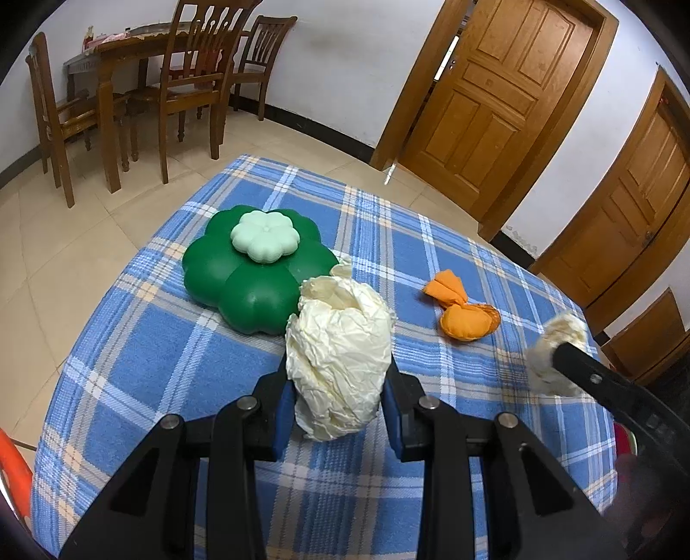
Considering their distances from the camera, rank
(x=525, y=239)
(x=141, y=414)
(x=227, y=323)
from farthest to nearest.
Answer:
(x=525, y=239) > (x=227, y=323) > (x=141, y=414)

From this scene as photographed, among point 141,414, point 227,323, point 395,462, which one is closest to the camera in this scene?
point 141,414

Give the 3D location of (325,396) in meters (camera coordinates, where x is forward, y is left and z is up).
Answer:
(0.086, 0.006, -0.039)

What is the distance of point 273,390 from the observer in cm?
8.3

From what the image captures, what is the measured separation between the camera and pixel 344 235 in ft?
0.717

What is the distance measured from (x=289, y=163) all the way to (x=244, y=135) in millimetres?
484

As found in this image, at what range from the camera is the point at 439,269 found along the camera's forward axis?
23.3 centimetres

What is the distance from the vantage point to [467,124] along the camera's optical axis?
1437 mm

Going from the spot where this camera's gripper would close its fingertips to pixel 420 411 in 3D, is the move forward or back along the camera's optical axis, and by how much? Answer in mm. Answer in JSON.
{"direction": "back", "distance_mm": 57}

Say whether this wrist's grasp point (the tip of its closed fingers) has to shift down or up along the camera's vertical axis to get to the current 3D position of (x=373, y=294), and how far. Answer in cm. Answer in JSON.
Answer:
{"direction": "up", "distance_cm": 3.1}

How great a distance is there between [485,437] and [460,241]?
0.254 meters

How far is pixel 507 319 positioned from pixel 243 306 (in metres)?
0.233

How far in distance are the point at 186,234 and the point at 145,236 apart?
906 millimetres

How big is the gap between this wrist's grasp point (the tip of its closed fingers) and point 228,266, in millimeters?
75

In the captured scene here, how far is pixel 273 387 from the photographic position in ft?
0.278

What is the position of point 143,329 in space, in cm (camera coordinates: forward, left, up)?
(11.6, 11.1, -2.5)

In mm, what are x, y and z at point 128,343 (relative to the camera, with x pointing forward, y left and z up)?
(108, 117, -32)

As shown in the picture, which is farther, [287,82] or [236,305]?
[287,82]

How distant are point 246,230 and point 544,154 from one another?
171.4 centimetres

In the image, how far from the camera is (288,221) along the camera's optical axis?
15.1 centimetres

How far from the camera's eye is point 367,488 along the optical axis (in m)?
0.104

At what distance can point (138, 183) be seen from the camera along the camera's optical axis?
3.098 ft

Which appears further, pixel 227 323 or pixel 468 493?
pixel 227 323

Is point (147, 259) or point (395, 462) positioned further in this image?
point (147, 259)

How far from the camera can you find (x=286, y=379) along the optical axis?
0.089 metres

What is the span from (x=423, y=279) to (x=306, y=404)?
155 millimetres

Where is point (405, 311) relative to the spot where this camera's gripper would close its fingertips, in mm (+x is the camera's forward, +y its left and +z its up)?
(57, -46, 16)
